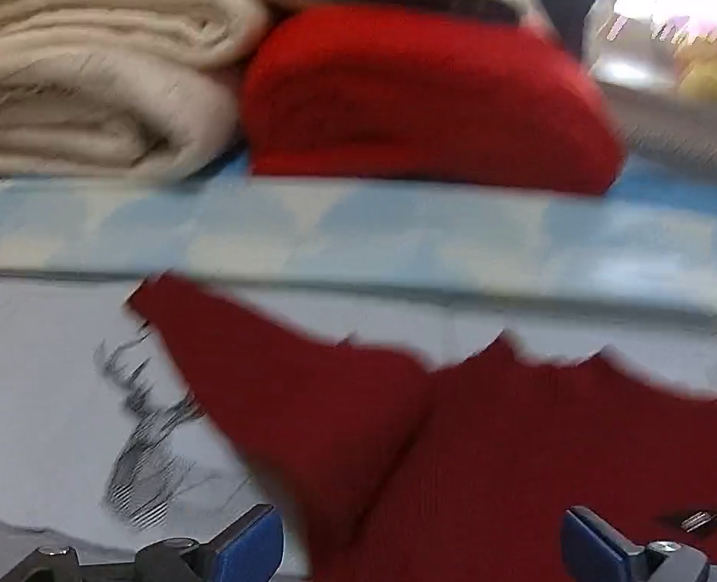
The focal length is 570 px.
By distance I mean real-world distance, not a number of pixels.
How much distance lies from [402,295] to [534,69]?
1.258 feet

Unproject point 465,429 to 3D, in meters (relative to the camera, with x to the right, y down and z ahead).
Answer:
(0.086, 0.112, 0.453)

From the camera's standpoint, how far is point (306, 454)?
1.150 feet

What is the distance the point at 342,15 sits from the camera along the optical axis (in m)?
0.750

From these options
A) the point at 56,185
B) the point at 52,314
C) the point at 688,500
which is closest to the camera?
the point at 688,500

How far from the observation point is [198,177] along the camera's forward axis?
2.670 feet

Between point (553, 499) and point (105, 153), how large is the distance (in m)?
0.750

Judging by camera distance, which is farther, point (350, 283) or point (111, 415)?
point (350, 283)

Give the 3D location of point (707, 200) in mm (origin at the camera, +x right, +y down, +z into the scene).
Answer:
(634, -192, 926)

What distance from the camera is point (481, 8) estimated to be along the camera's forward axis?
787mm

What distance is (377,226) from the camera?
72.4 cm

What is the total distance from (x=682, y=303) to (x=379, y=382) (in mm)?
437

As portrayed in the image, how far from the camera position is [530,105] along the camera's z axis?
742 mm

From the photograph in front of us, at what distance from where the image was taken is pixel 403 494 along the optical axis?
1.301 feet

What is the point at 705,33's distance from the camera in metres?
1.241

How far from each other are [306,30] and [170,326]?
451 millimetres

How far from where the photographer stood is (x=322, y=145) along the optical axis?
815mm

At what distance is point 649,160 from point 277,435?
3.232 ft

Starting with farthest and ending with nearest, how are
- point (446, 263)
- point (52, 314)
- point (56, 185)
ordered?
1. point (56, 185)
2. point (446, 263)
3. point (52, 314)

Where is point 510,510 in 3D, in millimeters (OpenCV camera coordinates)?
(110, 159, 390)

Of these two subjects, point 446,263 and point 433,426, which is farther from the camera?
point 446,263

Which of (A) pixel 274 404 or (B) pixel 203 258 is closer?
(A) pixel 274 404

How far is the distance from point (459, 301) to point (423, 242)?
0.112 meters
